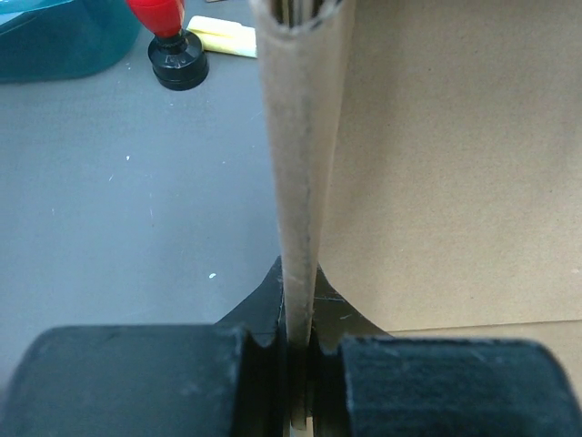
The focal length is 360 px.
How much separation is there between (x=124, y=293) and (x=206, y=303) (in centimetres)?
5.0

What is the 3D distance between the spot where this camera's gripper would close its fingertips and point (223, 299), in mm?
77

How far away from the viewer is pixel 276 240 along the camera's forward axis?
0.721 feet

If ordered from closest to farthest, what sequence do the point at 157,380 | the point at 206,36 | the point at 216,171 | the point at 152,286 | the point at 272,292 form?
the point at 157,380, the point at 272,292, the point at 152,286, the point at 216,171, the point at 206,36

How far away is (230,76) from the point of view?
273mm

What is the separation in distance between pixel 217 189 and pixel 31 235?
0.398ft

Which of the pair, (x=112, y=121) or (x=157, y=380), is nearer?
(x=157, y=380)

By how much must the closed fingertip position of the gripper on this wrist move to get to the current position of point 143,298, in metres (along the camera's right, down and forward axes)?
(-0.090, 0.027, 0.058)

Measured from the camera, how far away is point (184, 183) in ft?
0.778

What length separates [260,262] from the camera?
21.5cm

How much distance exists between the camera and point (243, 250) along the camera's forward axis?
218mm

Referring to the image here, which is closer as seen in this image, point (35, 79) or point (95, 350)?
point (95, 350)

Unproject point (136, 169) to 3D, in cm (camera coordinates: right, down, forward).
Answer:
(-10.9, -3.4, 24.2)

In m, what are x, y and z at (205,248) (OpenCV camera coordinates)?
(-0.056, 0.018, 0.219)

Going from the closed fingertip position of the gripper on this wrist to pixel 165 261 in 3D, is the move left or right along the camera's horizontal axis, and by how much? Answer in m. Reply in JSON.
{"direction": "left", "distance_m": 0.080}

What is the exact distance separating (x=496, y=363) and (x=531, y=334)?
0.653ft

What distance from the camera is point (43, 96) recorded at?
0.268m

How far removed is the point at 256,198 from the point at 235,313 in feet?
0.487

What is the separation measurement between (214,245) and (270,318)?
0.469 ft

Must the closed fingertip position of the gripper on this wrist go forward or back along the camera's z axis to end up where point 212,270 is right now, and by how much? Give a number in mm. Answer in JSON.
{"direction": "forward", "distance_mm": 64}

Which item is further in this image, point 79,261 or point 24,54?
point 24,54

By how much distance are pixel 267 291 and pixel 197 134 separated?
7.10 inches

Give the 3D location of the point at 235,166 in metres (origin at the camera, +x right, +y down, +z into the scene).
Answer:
(-0.041, -0.036, 0.242)

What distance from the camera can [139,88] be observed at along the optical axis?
27.0 centimetres

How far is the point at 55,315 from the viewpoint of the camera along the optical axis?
204 mm

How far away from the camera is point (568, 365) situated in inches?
7.18

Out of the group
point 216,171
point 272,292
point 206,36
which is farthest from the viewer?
point 206,36
